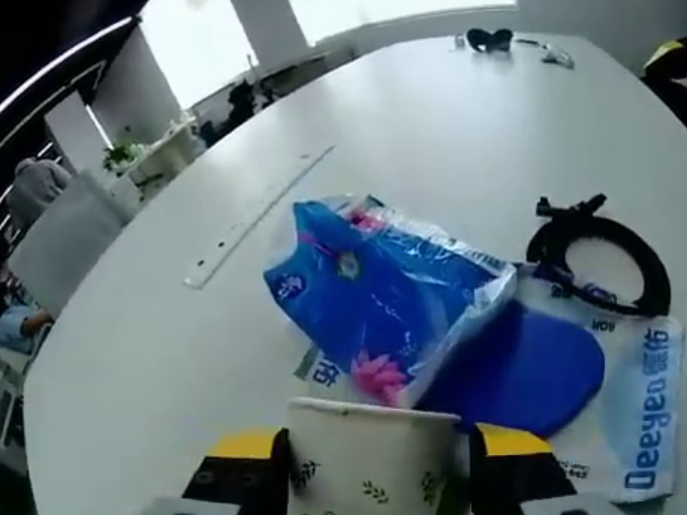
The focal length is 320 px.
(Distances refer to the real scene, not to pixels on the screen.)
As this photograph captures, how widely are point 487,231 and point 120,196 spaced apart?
304.9cm

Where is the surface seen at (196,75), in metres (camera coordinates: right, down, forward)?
(-1.819, -2.270, 3.122)

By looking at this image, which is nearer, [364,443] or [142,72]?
[364,443]

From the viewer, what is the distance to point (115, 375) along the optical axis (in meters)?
0.279

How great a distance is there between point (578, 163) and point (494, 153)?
0.095 m

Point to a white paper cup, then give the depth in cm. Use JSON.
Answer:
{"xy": [365, 512], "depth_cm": 7.3}

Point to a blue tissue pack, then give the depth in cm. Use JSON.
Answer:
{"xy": [376, 295], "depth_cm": 16.9}

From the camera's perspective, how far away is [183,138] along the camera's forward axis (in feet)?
9.658

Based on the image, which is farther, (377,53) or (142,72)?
(142,72)

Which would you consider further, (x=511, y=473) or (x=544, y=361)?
(x=544, y=361)

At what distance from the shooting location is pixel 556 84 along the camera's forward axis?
0.438 m

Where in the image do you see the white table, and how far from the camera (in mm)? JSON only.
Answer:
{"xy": [458, 138], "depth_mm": 359}

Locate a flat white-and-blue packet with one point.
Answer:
[638,407]

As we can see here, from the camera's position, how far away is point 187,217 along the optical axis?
50.3cm

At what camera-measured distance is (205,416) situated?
0.198 meters

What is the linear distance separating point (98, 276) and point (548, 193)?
0.812 meters

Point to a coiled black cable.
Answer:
(600,258)

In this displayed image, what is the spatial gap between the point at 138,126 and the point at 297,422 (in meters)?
5.827

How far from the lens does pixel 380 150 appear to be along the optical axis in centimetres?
39.9

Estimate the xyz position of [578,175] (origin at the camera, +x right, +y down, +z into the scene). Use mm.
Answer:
(223, -87, 238)

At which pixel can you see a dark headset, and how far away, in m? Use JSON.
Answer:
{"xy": [488, 38], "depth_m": 0.762}

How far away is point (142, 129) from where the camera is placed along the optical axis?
4.202 metres

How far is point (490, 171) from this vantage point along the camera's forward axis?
0.939ft
